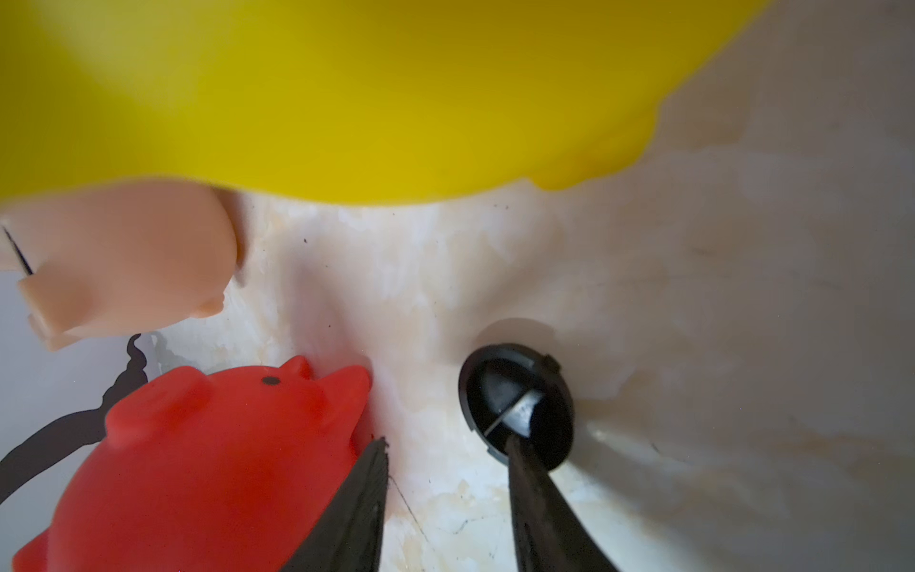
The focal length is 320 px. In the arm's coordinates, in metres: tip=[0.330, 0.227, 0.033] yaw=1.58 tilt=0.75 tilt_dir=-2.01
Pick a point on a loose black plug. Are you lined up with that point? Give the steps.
Loose black plug: at (514, 405)
Spot straight below the gripper: (479, 431)
Error right in the image ≈ 0.012 m
Error up in the image ≈ 0.013 m
Image right, in the arm's axes = (cos(yaw), sin(yaw)) = (cos(1.58), sin(1.58)) = (-0.009, 1.000)
Image up, in the arm's axes = (-sin(yaw), cos(yaw)) = (-1.000, -0.009)
Move = error right × image right + error up × image up = 0.012 × (-0.009, 1.000) + 0.013 × (-1.000, -0.009) = (-0.013, 0.012) m
New position = tip + move = (0.330, 0.227) + (-0.013, 0.012) = (0.317, 0.239) m
Distance to move = √((-0.013)² + 0.012²) = 0.018 m
Lined up (within 0.02 m)? 0.018 < 0.02, so yes
